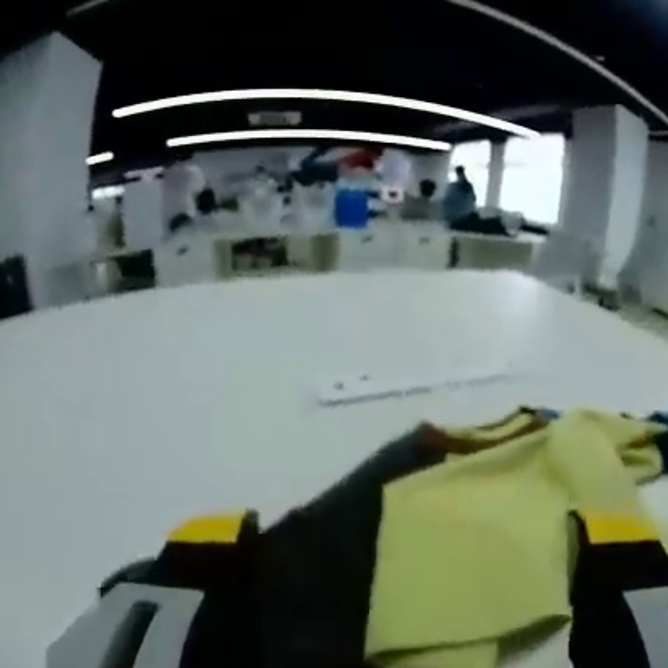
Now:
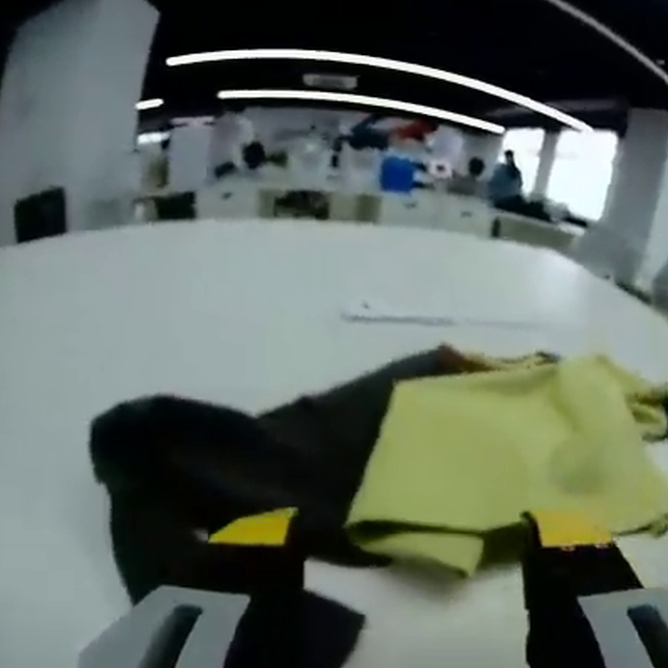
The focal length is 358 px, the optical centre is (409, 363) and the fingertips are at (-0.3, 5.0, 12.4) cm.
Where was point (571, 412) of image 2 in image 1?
[565, 479]
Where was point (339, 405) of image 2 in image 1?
[331, 514]
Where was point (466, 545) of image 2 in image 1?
[482, 652]
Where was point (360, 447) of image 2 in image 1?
[361, 568]
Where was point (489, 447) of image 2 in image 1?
[487, 543]
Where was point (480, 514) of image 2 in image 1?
[491, 619]
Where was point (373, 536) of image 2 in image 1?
[392, 657]
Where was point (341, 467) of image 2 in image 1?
[347, 591]
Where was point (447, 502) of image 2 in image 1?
[457, 613]
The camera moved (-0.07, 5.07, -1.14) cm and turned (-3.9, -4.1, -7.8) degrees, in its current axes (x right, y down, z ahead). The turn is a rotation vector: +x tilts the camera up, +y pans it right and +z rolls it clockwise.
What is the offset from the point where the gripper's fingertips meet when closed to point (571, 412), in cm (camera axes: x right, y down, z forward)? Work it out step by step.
Match in image 1: (565, 479)
Lens distortion: too large to triangulate
Depth ≈ 25.6 cm
Right of the camera ≈ 12.6 cm
Down from the camera ≈ 3.7 cm
Offset = (right, down, depth) - fingertips = (12.6, 3.7, 25.6) - (-0.3, 5.0, 12.4) = (12.9, -1.3, 13.2) cm
Between the fingers? no
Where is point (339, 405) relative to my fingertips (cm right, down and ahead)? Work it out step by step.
Match in image 1: (331, 514)
Lens distortion: too large to triangulate
Depth ≈ 23.8 cm
Right of the camera = (x - centre x) * depth / focal length = (339 - 409) * 23.8 / 358 = -4.7 cm
Down from the camera = (y - centre y) * depth / focal length = (405 - 363) * 23.8 / 358 = 2.8 cm
Offset = (right, down, depth) - fingertips = (-4.7, 2.8, 23.8) - (-0.3, 5.0, 12.4) = (-4.4, -2.2, 11.4) cm
Between the fingers? no
